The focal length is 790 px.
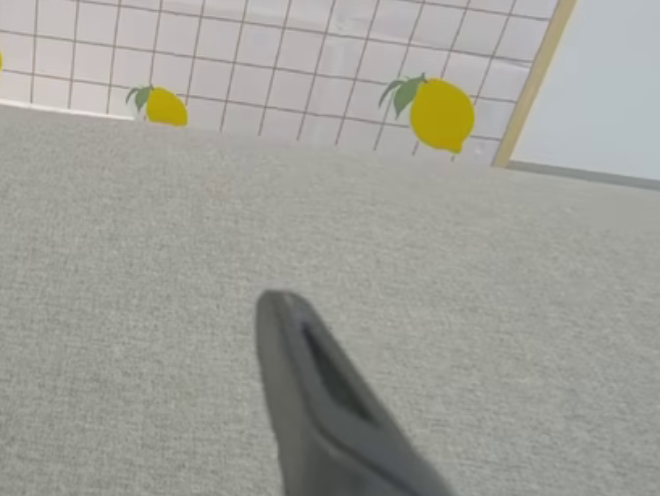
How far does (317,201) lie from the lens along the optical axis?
16.91 inches

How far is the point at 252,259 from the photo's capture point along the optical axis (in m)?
0.363

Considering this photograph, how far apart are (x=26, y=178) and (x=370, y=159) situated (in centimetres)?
21.7

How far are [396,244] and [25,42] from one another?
0.687m

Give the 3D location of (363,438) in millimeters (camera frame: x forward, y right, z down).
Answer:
(88, 3, 20)

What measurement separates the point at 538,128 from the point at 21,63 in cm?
75.9

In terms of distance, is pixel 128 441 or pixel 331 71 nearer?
pixel 128 441

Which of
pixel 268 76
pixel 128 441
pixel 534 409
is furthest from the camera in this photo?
pixel 268 76

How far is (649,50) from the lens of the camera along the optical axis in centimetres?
126.2

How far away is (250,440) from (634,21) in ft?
3.648

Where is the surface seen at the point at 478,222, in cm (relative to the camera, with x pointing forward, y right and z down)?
(45.3, 7.3, -1.4)

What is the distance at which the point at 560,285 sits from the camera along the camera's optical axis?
41.1cm

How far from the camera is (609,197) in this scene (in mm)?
527

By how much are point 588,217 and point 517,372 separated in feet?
0.564

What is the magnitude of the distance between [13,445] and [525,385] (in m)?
0.197

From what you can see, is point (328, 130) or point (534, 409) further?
point (328, 130)

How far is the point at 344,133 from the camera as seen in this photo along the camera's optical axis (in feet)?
3.400

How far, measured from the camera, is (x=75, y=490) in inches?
9.34

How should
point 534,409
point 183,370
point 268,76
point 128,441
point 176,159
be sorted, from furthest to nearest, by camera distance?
point 268,76, point 176,159, point 534,409, point 183,370, point 128,441

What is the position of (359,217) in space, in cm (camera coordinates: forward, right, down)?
(42.6, 1.3, -1.6)

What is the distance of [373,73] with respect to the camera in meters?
1.011

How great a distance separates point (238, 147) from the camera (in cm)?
47.9
